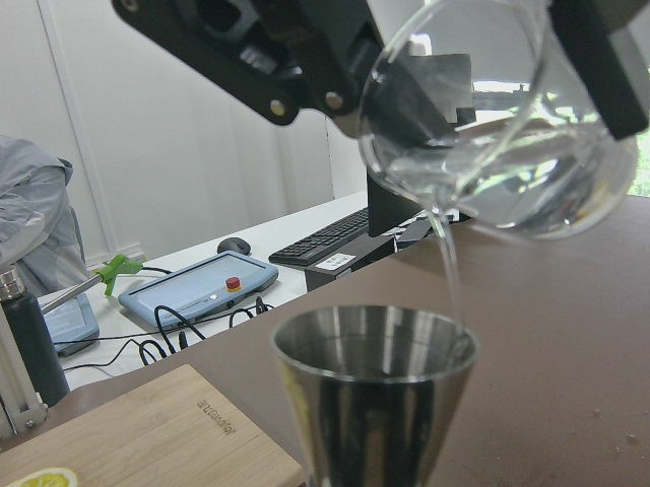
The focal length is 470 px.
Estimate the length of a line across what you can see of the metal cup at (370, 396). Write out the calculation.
Actual span ≈ 3.4 cm
Endpoints: (289, 396), (459, 396)
Apparent span = 459 - 289 = 170 px
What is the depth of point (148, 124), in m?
2.45
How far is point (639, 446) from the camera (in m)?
0.41
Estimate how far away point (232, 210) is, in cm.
286.5
